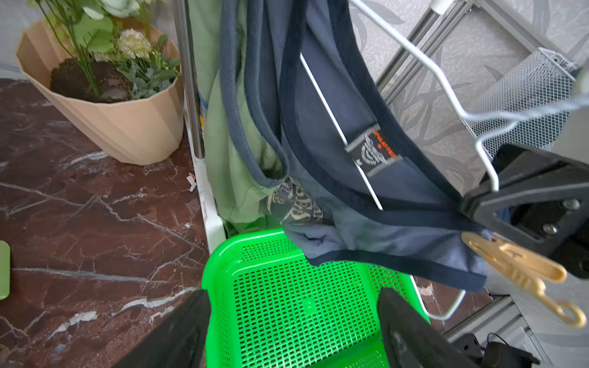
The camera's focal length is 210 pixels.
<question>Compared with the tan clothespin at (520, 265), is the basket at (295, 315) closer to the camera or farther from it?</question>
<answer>farther</answer>
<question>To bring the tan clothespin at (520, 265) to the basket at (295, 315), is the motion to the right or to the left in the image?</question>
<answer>left</answer>
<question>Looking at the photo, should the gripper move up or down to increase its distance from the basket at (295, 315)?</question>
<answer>up</answer>
